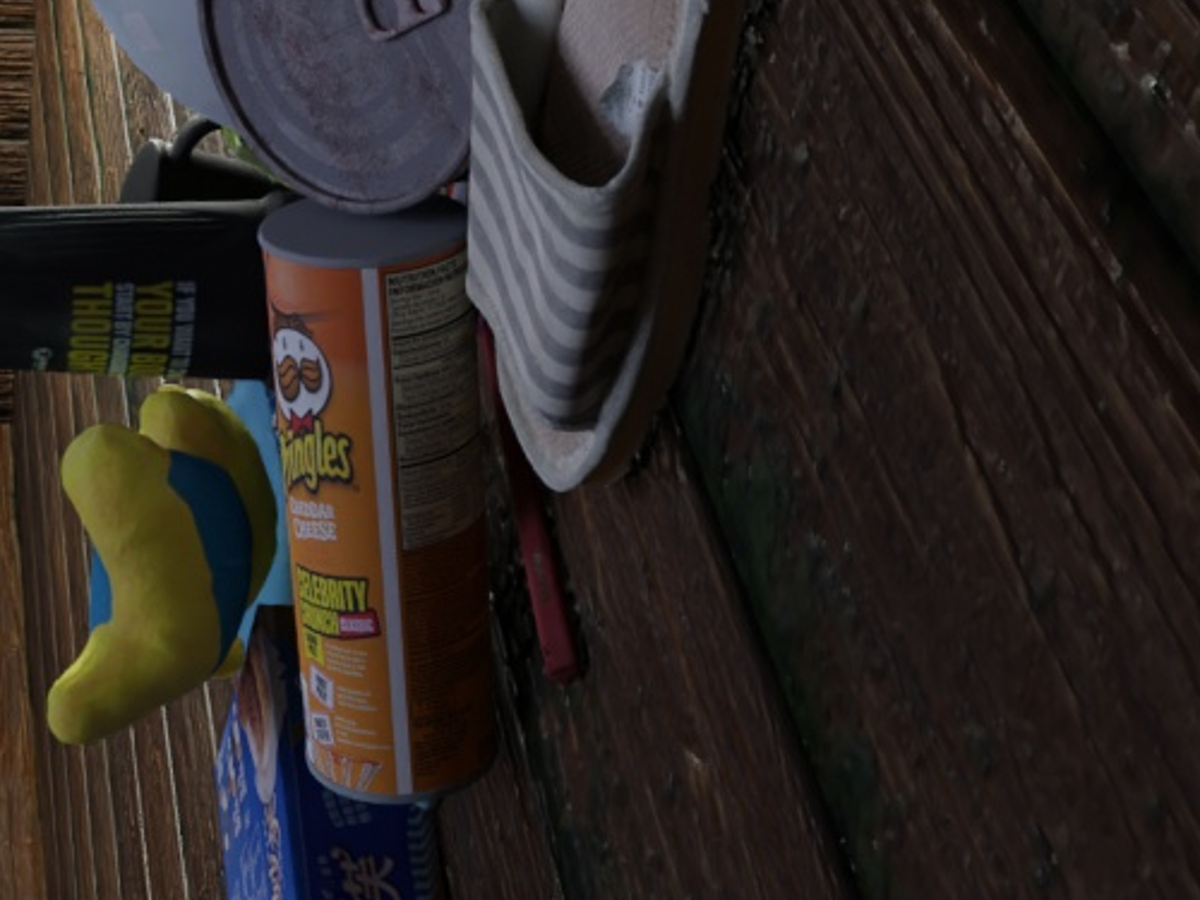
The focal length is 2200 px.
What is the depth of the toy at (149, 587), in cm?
102.1
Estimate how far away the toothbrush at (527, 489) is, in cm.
80.7
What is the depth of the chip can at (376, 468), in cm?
80.4
